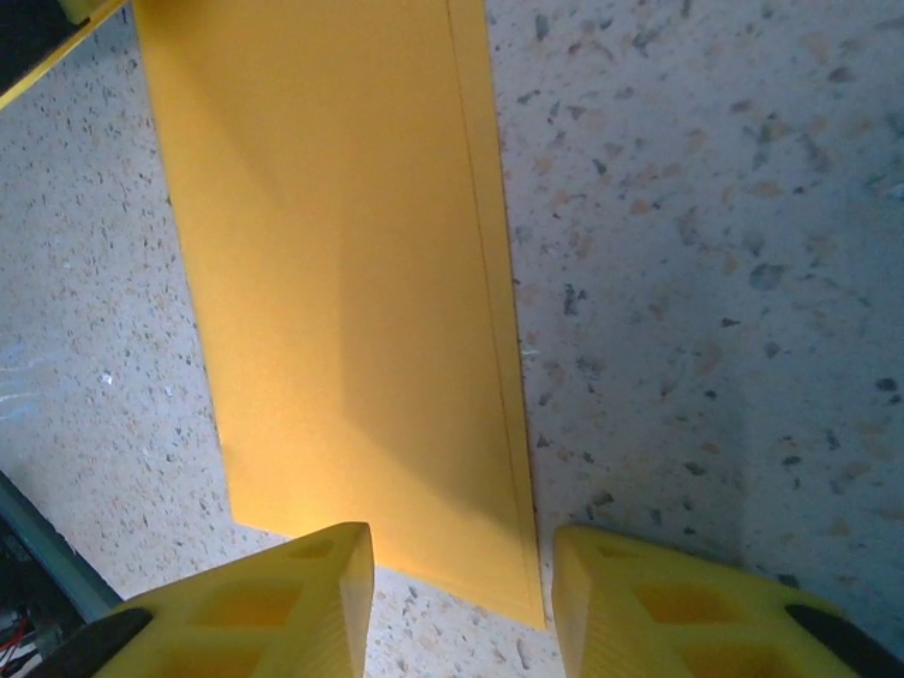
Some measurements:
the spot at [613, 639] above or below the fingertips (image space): below
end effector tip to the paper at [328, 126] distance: 8.2 centimeters
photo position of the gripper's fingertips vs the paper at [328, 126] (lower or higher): lower
